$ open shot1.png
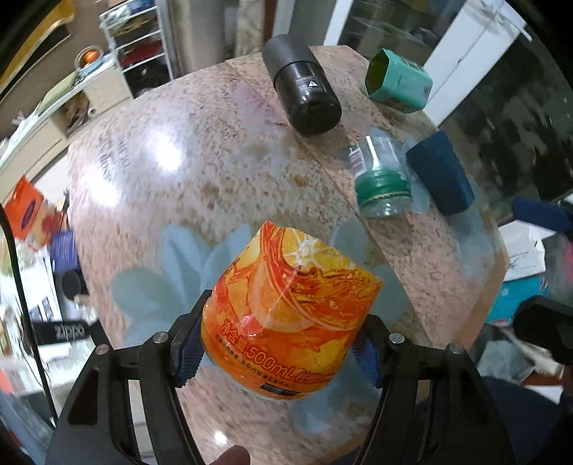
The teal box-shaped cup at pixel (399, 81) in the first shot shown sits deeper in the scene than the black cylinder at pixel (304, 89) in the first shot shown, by 3.6 centimetres.
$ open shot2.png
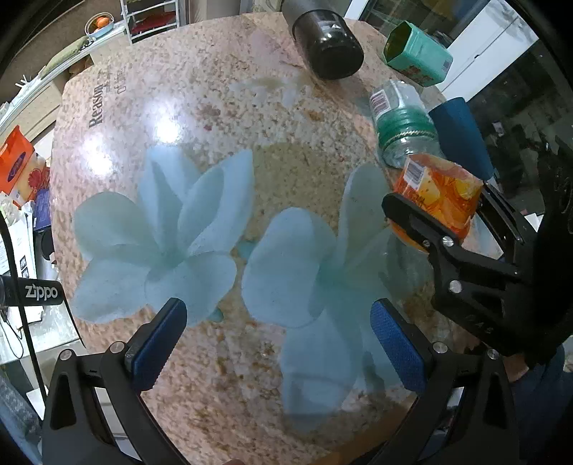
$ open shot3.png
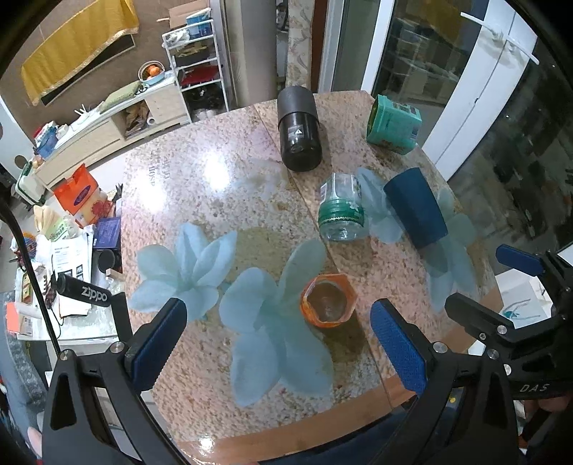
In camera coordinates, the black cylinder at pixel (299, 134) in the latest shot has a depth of 30.8 centimetres.
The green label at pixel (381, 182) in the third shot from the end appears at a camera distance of 19.6 centimetres.
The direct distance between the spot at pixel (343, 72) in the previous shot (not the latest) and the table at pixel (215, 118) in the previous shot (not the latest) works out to 15.5 centimetres.
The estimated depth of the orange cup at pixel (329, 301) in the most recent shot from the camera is 28.1 centimetres.
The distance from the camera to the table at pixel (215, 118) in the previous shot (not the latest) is 17.3 centimetres.
